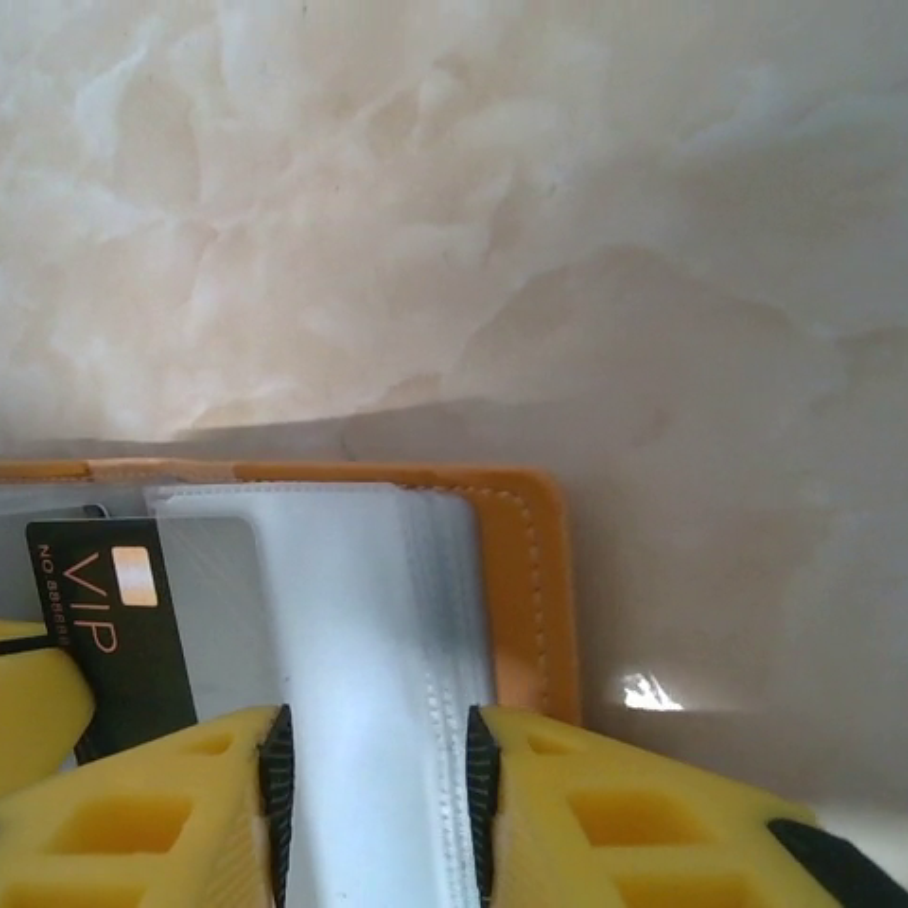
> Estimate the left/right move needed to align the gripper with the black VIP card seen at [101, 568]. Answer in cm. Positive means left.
5.1
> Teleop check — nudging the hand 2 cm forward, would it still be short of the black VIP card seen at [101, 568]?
yes
